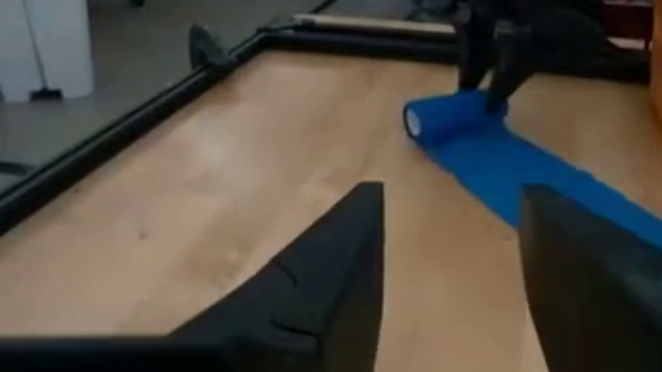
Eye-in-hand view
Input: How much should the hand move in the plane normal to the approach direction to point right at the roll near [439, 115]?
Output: 2.6 centimetres right; 14.2 centimetres down
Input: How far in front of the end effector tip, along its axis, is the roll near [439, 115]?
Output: about 42.0 centimetres
